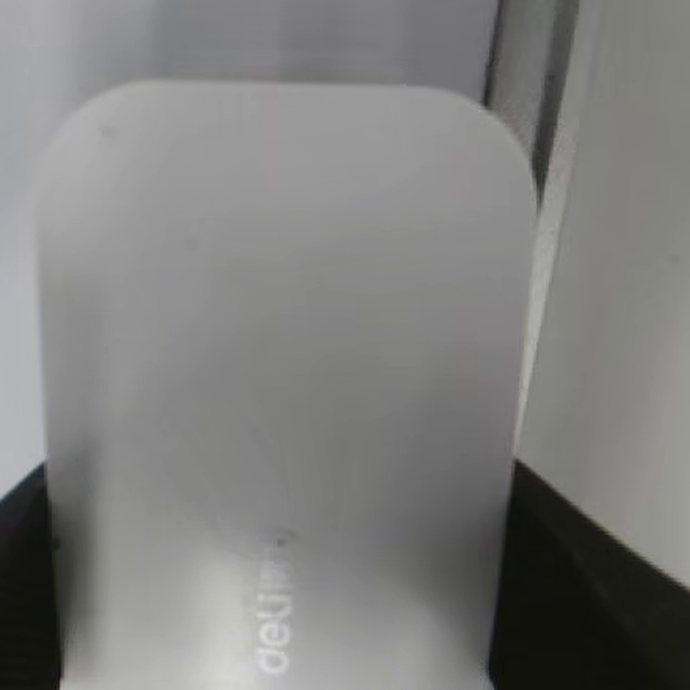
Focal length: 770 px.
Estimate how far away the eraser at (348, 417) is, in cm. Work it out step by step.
True size ~ 5.8 cm
Edge pixels: (47, 417), (513, 417)
Size in pixels = 513 - 47 = 466 px
Distance = focal length * true size / size in pixels = 770 * 5.8 / 466 = 9.6 cm
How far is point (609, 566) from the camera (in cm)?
8.5
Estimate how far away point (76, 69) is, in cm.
15.1
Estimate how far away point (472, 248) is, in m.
0.091
